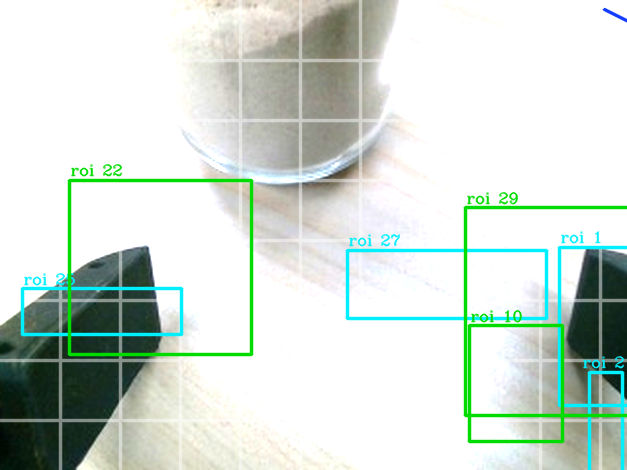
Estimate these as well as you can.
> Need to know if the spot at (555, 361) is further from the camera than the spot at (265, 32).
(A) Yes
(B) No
A
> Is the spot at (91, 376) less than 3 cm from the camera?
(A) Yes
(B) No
B
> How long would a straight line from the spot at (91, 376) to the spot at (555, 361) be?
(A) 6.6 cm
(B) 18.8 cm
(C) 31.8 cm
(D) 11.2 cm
D
